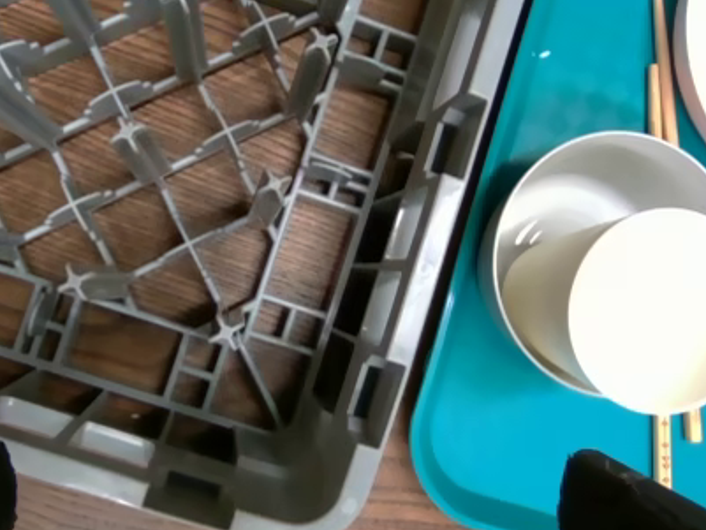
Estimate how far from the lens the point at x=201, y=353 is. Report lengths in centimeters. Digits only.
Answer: 27.2
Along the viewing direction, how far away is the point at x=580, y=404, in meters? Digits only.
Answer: 0.317
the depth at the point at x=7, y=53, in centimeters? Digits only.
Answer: 23.3
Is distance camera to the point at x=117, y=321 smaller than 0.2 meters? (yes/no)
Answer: No
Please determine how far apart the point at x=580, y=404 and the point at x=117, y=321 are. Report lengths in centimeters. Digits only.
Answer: 24.4
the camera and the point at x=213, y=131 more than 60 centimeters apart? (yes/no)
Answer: No
